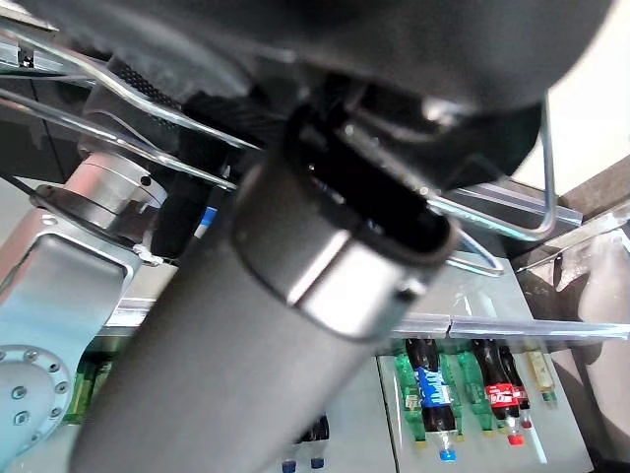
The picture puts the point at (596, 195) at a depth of 40.1in.
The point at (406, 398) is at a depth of 28.7in.
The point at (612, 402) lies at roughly 40.9in from the camera.
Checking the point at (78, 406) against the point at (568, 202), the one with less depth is the point at (78, 406).
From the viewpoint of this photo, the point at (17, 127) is 20.5in away.
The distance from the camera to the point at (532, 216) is 37.8in.
